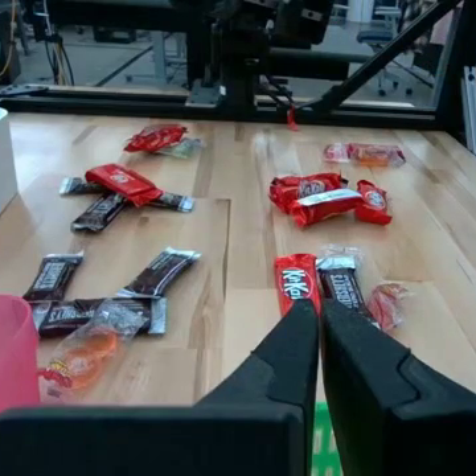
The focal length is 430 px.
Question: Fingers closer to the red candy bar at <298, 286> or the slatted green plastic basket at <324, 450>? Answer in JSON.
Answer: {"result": "slatted green plastic basket"}

